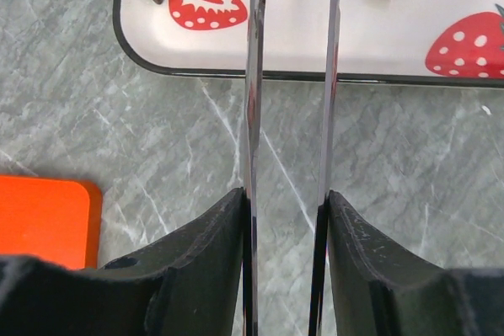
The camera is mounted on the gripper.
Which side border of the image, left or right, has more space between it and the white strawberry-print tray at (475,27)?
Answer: left
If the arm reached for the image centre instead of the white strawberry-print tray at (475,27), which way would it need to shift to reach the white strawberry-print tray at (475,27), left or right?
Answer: right
